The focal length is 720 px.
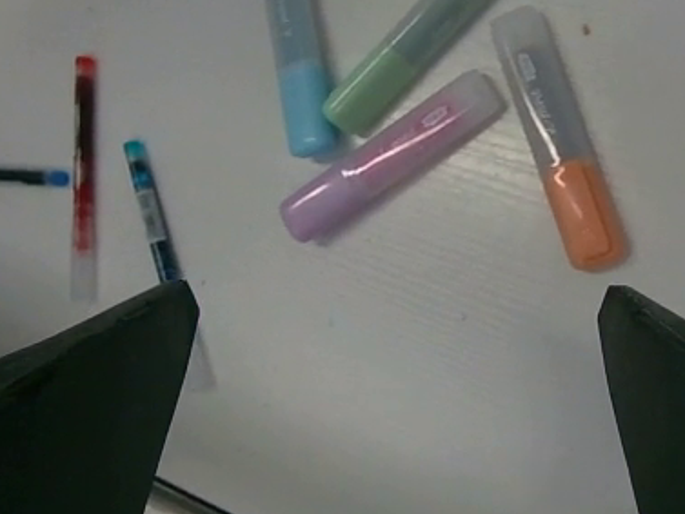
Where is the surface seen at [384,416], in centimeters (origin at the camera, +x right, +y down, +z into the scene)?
(2.0, 7.5, 34.4)

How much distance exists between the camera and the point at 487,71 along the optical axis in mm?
317

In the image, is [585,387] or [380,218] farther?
[380,218]

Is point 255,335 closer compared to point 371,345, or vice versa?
point 371,345

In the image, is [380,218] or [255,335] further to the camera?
[255,335]

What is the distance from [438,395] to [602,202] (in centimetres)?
11.6

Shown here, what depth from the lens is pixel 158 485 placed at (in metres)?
0.409

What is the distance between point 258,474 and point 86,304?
0.143 metres

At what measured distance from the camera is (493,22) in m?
0.308

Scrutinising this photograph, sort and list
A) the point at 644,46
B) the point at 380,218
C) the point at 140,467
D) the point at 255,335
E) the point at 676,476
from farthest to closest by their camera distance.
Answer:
1. the point at 255,335
2. the point at 380,218
3. the point at 644,46
4. the point at 140,467
5. the point at 676,476

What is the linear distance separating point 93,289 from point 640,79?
0.315 m

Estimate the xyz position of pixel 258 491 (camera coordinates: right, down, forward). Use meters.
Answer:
(-0.042, 0.119, 0.377)

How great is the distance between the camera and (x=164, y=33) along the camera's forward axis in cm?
40.0

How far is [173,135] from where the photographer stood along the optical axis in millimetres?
398

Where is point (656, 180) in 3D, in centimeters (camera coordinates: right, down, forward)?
(13.1, -3.2, 28.4)

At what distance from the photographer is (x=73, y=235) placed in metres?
0.432

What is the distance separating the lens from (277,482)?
0.372 m

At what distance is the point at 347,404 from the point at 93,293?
169 mm

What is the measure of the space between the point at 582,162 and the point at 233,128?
184 millimetres

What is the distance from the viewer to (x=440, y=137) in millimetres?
317

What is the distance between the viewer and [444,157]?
327mm

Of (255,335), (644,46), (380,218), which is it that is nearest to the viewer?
(644,46)

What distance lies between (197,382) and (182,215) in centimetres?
9.0
